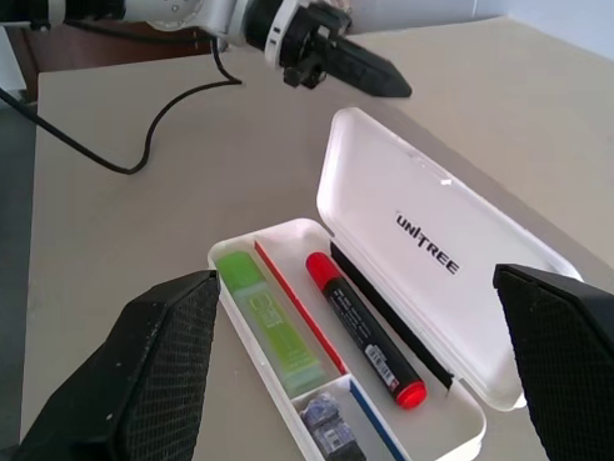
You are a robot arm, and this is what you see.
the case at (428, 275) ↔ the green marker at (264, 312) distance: 10 centimeters
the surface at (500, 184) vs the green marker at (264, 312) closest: the green marker at (264, 312)
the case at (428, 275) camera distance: 30 centimeters
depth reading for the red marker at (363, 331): 30 centimeters
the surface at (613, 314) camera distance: 7 centimeters
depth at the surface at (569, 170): 50 centimeters
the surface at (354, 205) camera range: 35 centimeters
